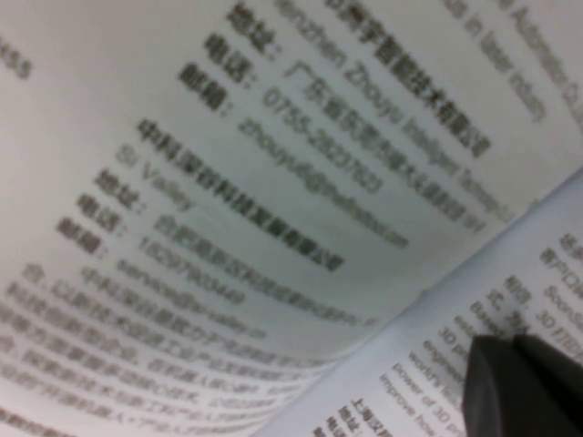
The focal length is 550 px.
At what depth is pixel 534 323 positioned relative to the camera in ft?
0.405

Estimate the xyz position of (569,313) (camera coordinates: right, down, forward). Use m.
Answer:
(0.061, 0.018, 0.121)

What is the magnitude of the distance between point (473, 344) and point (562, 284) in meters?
0.025

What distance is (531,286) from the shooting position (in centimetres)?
12.3

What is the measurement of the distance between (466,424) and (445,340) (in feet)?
0.065

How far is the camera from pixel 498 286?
12.5 centimetres

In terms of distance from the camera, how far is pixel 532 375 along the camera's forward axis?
9.7 cm

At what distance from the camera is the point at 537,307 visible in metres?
0.123

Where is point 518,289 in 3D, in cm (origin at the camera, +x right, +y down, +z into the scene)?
(5.1, 1.3, 12.4)

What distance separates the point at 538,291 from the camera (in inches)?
4.82

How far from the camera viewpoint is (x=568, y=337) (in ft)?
0.399

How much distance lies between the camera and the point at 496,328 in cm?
12.6

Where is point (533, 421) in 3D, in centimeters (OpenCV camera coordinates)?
(3.6, 2.8, 8.3)

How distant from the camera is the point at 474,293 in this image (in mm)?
127
